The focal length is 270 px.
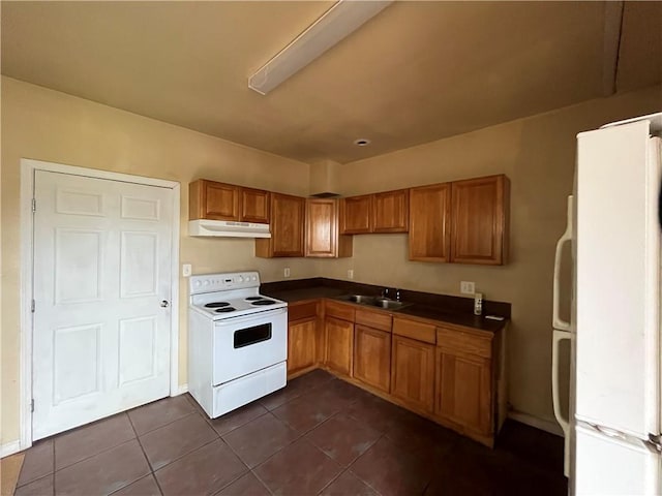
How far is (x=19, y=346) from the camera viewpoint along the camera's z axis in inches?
78.1

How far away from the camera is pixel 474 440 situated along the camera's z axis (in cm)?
213

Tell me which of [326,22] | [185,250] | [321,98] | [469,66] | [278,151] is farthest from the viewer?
[278,151]

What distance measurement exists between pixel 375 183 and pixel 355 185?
34 cm

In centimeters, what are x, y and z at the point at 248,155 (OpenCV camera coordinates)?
(-100, -112, 330)

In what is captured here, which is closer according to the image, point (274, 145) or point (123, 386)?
point (123, 386)

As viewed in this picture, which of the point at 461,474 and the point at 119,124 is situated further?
the point at 119,124

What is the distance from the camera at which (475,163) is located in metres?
2.69

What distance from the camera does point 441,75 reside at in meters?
1.83

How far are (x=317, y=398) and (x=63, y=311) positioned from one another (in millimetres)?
2289

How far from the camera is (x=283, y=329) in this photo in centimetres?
284

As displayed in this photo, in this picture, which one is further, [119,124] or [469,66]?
[119,124]

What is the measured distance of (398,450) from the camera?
6.66 ft

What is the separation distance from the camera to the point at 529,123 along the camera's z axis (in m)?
2.37

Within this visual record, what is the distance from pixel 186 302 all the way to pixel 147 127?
5.63 ft

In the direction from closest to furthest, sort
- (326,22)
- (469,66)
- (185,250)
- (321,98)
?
(326,22) < (469,66) < (321,98) < (185,250)

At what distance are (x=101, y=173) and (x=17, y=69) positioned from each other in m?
0.76

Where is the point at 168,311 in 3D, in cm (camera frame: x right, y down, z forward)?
(-161, 63, 269)

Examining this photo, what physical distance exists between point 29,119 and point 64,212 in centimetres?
69

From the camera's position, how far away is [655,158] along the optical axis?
0.66 metres

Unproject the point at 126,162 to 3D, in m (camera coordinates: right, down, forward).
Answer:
(-1.83, -0.76, 2.43)

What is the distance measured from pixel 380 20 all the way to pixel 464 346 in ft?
7.39

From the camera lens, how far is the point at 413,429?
7.43 feet
